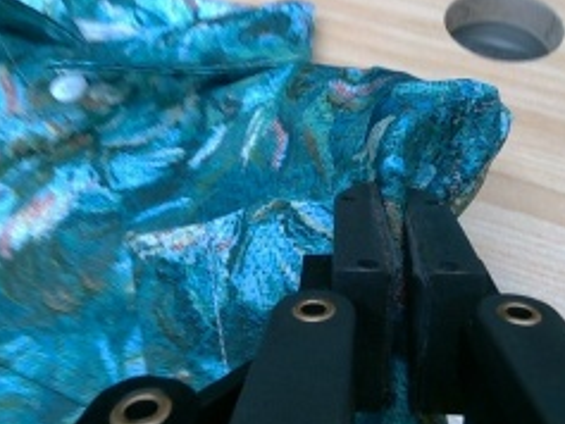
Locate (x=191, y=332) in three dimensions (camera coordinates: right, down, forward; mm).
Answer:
(-20, 27, 123)

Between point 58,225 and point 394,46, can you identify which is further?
point 394,46

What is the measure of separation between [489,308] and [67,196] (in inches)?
5.79

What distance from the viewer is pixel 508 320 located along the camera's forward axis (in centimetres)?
6.5

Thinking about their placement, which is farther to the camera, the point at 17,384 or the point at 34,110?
the point at 34,110

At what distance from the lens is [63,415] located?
5.41 inches

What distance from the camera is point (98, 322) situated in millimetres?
152

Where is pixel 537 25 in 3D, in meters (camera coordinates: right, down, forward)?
(0.113, -0.083, 0.216)

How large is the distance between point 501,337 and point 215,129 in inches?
5.28

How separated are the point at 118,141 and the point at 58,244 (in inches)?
1.60

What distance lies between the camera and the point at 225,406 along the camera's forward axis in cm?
6.5

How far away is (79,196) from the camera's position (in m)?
0.18

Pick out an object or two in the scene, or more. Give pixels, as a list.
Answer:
- shirt [420, 129]

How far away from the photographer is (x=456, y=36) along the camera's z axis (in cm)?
22.2

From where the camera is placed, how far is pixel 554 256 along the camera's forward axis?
0.15m

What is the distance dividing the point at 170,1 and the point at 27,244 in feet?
0.40

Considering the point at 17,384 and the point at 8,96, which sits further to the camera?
the point at 8,96

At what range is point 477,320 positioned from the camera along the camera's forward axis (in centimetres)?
6.7
